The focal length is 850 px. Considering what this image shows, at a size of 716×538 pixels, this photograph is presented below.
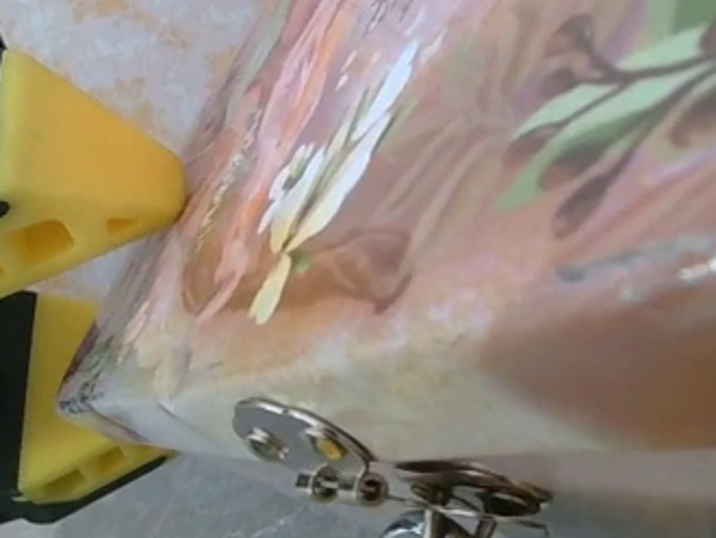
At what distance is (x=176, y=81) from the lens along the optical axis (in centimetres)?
69.7

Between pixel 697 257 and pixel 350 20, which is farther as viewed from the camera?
pixel 350 20

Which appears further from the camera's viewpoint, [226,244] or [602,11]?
[226,244]

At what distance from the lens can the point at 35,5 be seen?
0.66 meters

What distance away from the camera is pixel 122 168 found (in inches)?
6.26

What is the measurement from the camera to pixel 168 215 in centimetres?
16.3

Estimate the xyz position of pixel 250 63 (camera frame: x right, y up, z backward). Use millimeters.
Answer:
(-22, 44, -184)

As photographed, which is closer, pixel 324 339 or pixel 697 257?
pixel 697 257

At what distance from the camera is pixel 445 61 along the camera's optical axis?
0.259ft

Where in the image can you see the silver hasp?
(293, 430)

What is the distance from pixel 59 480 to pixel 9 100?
4.25 inches

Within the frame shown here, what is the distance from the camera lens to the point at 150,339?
0.434 ft

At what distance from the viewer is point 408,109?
81 millimetres

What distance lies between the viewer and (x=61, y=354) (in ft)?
0.75

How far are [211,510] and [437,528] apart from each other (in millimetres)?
268

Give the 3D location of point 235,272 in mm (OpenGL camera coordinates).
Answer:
(-15, 0, -107)

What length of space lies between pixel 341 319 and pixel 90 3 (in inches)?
26.40
